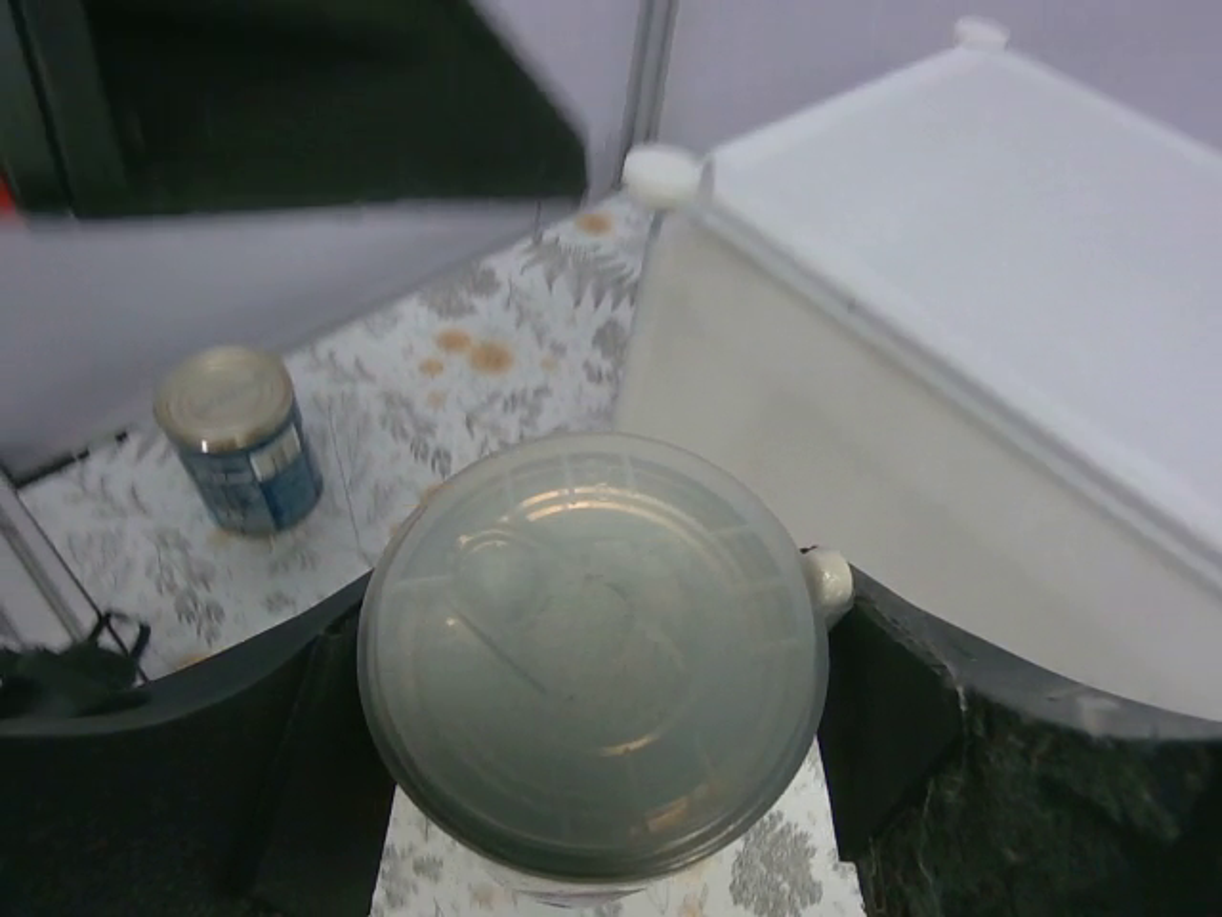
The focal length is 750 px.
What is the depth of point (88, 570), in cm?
51.4
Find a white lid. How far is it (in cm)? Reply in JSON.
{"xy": [596, 639], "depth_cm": 9.4}
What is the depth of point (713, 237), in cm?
33.5
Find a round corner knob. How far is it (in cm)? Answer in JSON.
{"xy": [659, 172], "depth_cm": 33.2}
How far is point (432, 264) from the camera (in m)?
0.767
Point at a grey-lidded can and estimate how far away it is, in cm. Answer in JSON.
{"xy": [226, 405], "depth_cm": 47.4}
